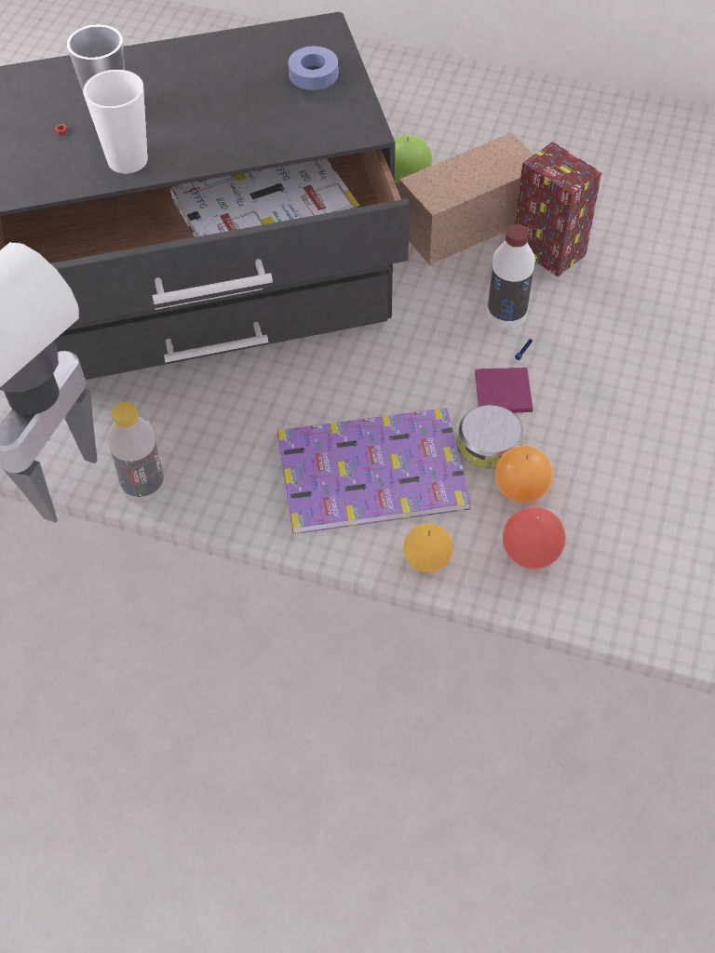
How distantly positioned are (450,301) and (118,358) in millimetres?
480

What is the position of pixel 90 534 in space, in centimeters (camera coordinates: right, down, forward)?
(-49.1, 10.7, 234.0)

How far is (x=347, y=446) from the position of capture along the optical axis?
5.482 feet

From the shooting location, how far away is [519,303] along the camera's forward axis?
1.768 m

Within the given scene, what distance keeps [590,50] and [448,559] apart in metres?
0.986

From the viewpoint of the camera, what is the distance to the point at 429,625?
7.302 ft

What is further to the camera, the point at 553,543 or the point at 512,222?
the point at 512,222

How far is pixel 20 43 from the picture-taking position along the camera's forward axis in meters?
2.189

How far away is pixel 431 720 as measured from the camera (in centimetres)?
212.3

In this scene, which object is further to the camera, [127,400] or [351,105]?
[127,400]

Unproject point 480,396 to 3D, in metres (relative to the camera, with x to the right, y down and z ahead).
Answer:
(0.167, -0.108, 1.724)

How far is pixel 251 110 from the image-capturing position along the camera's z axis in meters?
1.596

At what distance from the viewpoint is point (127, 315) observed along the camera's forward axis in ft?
5.470

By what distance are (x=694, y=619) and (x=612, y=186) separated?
76.0cm

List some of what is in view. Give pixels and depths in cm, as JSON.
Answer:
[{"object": "bottle", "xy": [511, 279], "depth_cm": 172.5}, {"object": "box", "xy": [465, 197], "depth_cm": 181.7}]

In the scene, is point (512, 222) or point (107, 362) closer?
point (107, 362)

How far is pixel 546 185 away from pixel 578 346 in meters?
0.227

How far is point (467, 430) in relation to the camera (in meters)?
1.658
